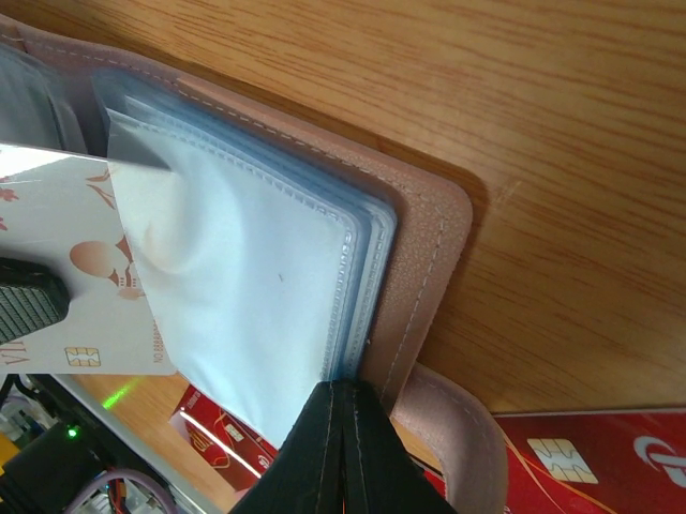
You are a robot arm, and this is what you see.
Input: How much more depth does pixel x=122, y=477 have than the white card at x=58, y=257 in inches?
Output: 10.5
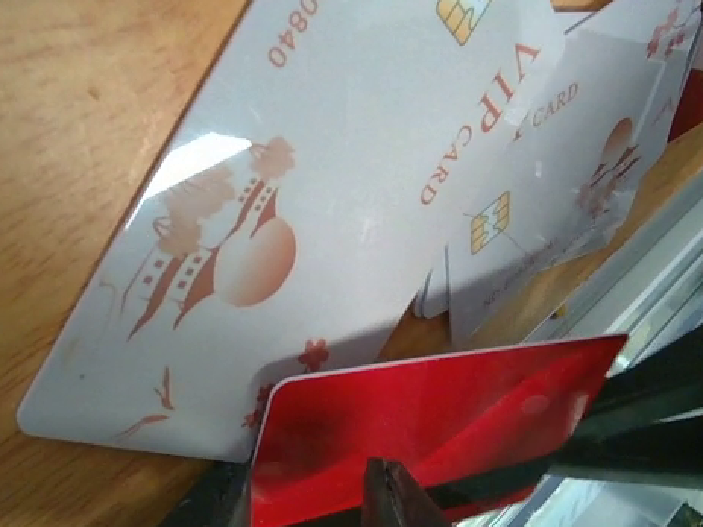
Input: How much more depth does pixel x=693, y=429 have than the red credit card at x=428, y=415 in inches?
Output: 2.3
